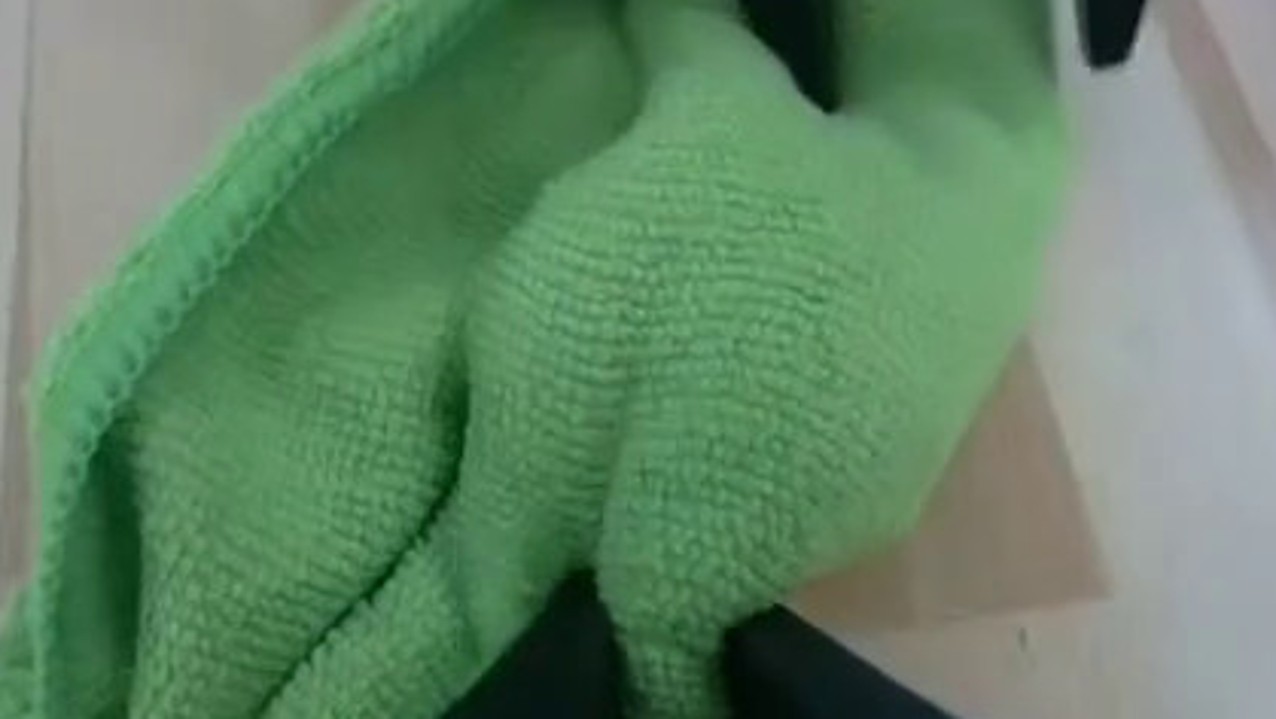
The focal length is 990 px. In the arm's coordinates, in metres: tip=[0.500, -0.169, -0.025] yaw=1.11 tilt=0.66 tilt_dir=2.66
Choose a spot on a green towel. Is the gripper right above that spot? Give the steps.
Green towel: at (564, 312)
Where the gripper would land: (654, 626)
Offset right in the picture ≈ -0.011 m
Offset up in the picture ≈ 0.030 m
Picture right, in the arm's axes = (cos(yaw), sin(yaw)) = (cos(1.11), sin(1.11)) = (0.445, 0.896)
Picture up, in the arm's axes = (-sin(yaw), cos(yaw)) = (-0.896, 0.445)
Move = offset right * picture right + offset up * picture up = -0.011 * (0.445, 0.896) + 0.030 * (-0.896, 0.445) = (-0.032, 0.003) m
New position = tip + move = (0.500, -0.169) + (-0.032, 0.003) = (0.468, -0.166) m
Distance to move = sqrt((-0.032)^2 + 0.003^2) = 0.032 m
Lined up (within 0.02 m)? 0.032 >= 0.02, so no
